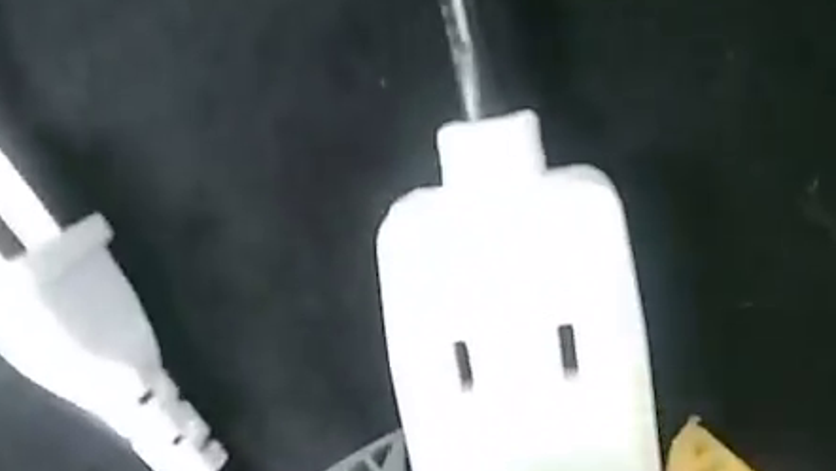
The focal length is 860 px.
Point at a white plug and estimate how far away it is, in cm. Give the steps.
Location: (57, 309)
Edges: (19, 372), (107, 249)
Apparent size = √((107 - 19)² + (372 - 249)²) = 151 px
True size ≈ 1.9 cm
Depth = focal length × true size / apparent size = 860 × 1.9 / 151 = 10.8 cm
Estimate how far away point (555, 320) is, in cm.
9.3
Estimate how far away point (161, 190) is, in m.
0.118
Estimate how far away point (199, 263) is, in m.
0.120
